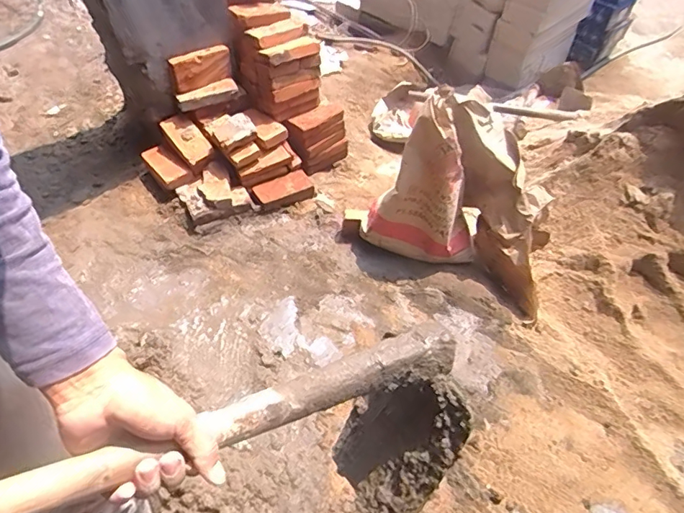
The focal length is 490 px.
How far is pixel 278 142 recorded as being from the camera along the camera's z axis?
157.0cm

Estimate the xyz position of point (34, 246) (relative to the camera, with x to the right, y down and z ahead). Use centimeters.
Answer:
(-22.9, -0.8, 36.6)

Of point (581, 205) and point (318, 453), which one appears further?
point (581, 205)

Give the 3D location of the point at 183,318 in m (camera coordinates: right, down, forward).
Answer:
(-0.419, 0.165, 1.308)

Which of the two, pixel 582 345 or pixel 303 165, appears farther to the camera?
pixel 303 165

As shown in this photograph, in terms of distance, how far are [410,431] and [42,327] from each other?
1.427 ft

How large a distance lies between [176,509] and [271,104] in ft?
3.92

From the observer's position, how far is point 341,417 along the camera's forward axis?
3.806ft

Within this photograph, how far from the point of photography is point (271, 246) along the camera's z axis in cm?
149.4

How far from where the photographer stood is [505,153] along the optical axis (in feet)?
4.33

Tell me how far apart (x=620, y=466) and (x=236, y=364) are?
92.8cm

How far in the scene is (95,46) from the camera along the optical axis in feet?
7.75

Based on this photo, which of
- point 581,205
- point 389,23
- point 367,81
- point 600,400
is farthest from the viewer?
point 389,23

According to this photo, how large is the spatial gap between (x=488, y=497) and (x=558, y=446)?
0.786 feet

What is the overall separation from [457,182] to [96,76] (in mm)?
1684

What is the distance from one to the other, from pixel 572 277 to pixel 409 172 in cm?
62.5

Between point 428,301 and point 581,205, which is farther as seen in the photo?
point 581,205

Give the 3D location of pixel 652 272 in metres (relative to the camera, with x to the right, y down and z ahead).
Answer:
(0.995, 0.052, 1.580)

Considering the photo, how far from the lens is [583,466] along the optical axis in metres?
1.11

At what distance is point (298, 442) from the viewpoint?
1058mm

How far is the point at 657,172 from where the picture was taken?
164.8cm

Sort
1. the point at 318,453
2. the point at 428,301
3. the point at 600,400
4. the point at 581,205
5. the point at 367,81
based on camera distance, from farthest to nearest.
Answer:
1. the point at 367,81
2. the point at 581,205
3. the point at 428,301
4. the point at 600,400
5. the point at 318,453

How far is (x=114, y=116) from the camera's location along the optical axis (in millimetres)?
1883
